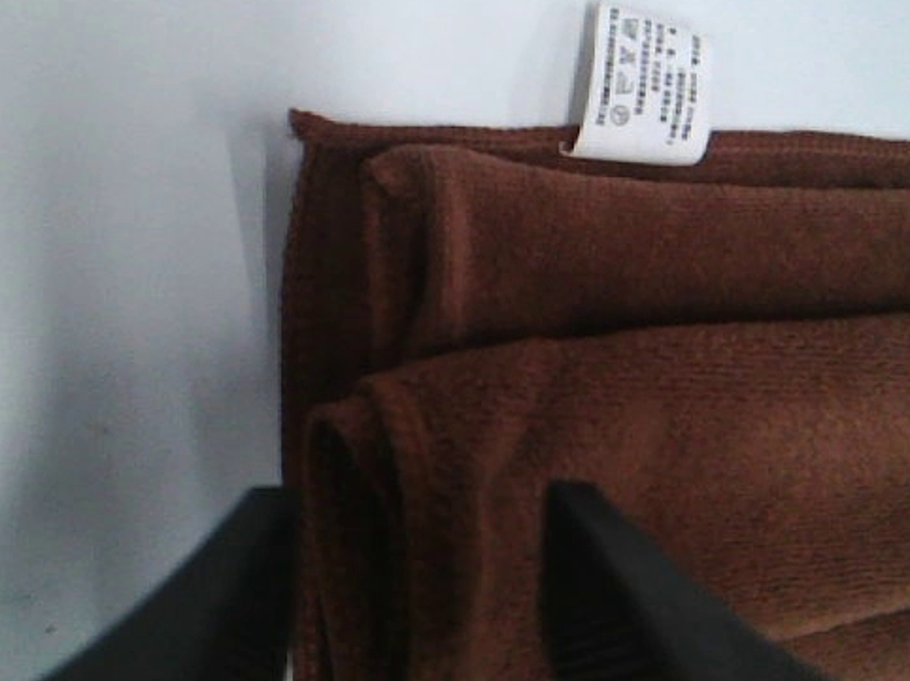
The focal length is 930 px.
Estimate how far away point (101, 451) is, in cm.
14.8
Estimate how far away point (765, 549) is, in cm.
15.4
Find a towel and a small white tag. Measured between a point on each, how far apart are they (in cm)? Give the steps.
Towel: at (792, 397), depth ≈ 15.9 cm
Small white tag: at (644, 108), depth ≈ 18.0 cm
Difference across the image ≈ 5.7 cm
Depth difference = 18.0 - 15.9 = 2.1 cm
Total distance = √(difference across the image² + depth difference²) = √(5.7² + 2.1²) = 6.1 cm
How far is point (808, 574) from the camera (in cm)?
15.7
